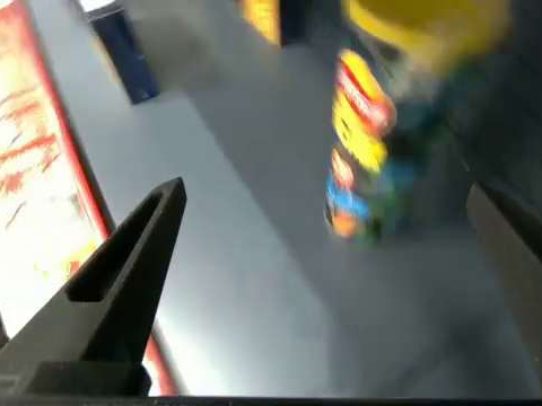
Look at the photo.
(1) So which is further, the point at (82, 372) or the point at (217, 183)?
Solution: The point at (217, 183).
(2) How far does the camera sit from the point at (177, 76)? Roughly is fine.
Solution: About 46 centimetres.
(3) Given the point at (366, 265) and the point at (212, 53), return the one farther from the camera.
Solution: The point at (212, 53).
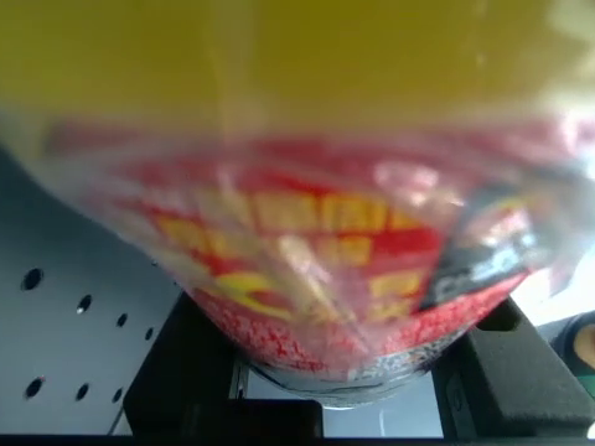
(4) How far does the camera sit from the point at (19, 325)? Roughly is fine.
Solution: About 9 centimetres.
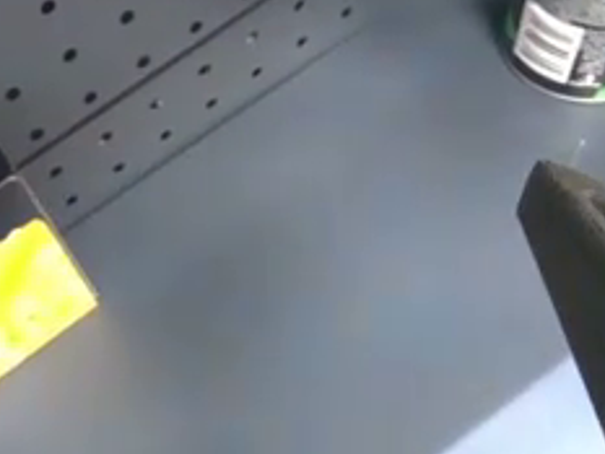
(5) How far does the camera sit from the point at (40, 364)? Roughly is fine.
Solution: About 33 centimetres.
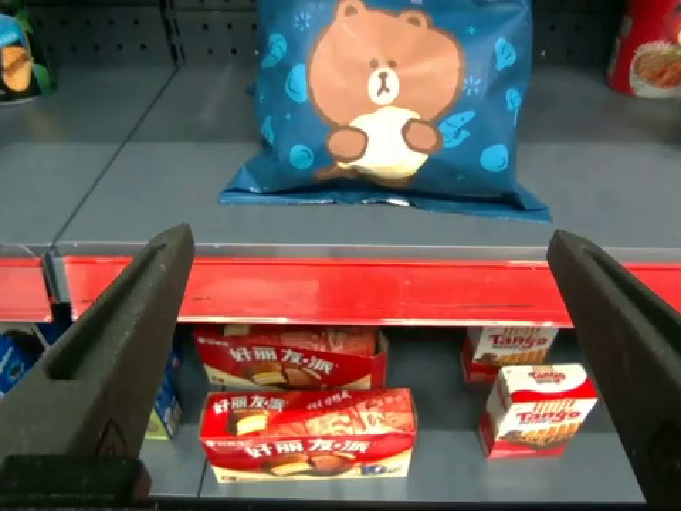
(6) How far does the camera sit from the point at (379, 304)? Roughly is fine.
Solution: About 28 centimetres.
